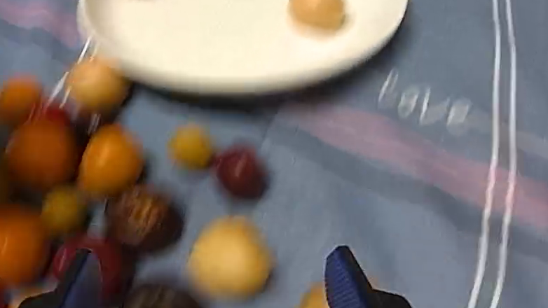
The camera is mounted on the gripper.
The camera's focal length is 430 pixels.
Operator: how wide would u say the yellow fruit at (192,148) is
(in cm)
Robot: 2.6 centimeters.
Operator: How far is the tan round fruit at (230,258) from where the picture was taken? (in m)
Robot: 0.185 meters.
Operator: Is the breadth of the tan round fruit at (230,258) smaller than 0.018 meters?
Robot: No.
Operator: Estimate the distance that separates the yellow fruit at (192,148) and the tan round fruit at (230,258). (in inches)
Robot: 3.0 inches.
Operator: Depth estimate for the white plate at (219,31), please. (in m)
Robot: 0.312 meters.
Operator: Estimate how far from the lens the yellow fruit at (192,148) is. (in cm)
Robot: 24.0 centimeters.
